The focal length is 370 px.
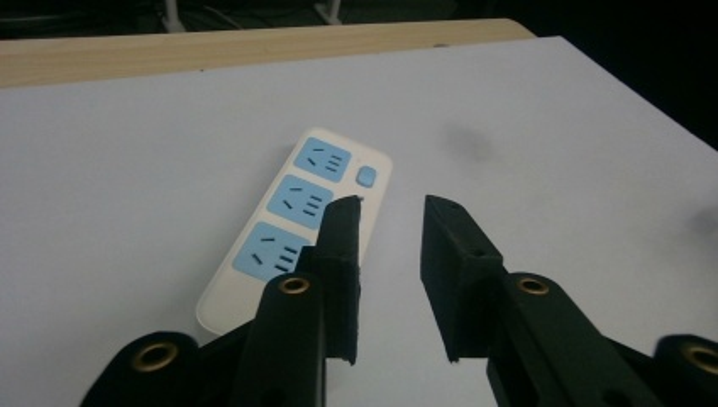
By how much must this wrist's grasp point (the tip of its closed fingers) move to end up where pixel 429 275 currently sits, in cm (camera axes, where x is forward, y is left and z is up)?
(-1.7, -0.8, -1.2)

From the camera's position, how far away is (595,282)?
0.30m

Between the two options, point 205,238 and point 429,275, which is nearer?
point 429,275

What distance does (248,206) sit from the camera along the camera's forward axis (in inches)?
10.02

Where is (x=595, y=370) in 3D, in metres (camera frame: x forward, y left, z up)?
(0.051, -0.033, -0.024)

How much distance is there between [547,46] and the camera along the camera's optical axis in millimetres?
587

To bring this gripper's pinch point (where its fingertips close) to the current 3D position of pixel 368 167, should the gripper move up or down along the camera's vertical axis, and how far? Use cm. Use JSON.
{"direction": "up", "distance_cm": 3.2}

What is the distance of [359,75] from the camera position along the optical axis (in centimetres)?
39.0

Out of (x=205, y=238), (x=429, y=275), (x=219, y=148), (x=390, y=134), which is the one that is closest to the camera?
(x=429, y=275)

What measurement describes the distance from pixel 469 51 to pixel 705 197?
0.33 metres

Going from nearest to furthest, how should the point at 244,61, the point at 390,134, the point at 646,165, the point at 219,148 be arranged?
the point at 219,148 < the point at 390,134 < the point at 244,61 < the point at 646,165

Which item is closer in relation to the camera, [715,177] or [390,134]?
[390,134]

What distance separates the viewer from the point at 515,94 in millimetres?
458

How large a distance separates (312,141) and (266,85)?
10.9 cm

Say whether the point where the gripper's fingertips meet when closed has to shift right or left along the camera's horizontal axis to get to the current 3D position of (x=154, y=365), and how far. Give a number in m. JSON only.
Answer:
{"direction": "left", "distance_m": 0.042}

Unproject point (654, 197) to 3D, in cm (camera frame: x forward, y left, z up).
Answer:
(40.0, -32.7, 0.6)

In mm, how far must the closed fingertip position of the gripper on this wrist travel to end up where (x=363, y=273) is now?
140

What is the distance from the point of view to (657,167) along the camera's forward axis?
1.450ft

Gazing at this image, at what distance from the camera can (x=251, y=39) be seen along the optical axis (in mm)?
415

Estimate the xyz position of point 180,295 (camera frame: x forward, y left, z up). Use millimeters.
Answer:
(206, 100, -53)

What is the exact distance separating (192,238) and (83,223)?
0.203ft

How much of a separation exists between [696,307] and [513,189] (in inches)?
7.06

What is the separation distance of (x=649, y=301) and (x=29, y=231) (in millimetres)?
443

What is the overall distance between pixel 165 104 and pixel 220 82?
0.181 feet

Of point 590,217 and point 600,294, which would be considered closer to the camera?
point 600,294

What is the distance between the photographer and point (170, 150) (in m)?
0.27

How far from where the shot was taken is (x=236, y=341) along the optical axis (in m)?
0.07
